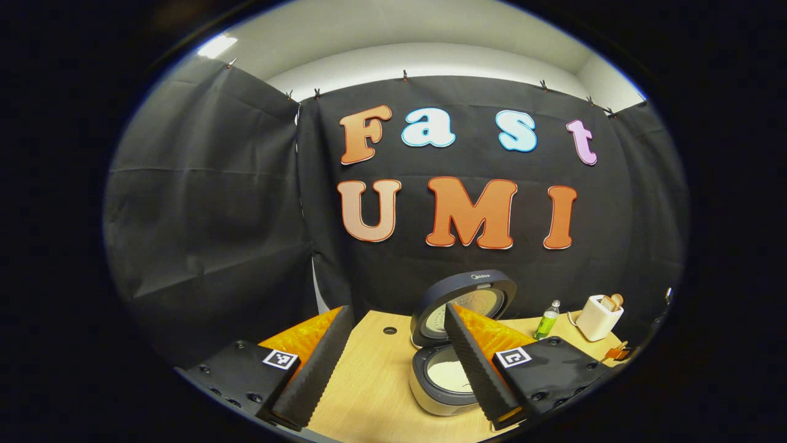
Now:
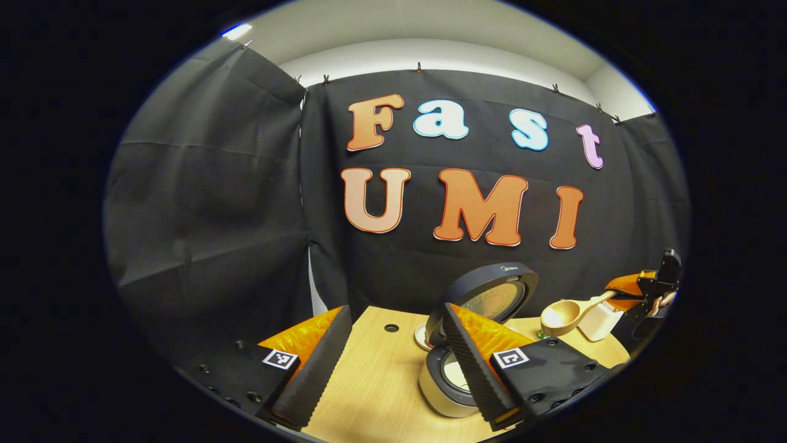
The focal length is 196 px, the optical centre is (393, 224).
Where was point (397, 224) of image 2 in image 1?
[392, 232]
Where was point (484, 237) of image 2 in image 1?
[476, 241]
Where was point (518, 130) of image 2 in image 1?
[504, 133]
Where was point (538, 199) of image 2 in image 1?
[528, 200]
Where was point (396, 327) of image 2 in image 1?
[394, 330]
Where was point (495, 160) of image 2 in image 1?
[483, 165]
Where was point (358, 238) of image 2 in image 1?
[357, 247]
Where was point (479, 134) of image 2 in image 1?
[466, 140]
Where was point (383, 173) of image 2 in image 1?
[376, 185]
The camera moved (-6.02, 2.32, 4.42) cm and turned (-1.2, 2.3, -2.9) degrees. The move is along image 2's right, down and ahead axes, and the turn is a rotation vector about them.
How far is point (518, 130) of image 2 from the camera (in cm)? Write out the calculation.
Same point in image 1: (504, 133)
Lens distortion: too large to triangulate
Depth ≈ 65.0 cm
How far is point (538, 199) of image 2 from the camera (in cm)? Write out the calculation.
Same point in image 1: (528, 200)
Lens distortion: too large to triangulate
Depth ≈ 66.6 cm
